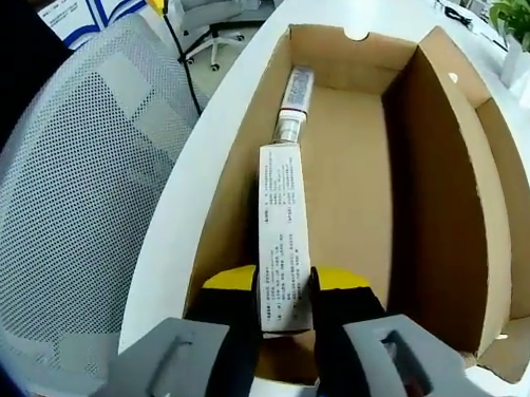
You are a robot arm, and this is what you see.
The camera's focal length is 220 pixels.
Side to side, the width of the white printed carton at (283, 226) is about 2.7 cm.
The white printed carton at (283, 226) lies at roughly 12.3 cm from the camera.
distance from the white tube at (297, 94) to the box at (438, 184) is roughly 16.5 cm
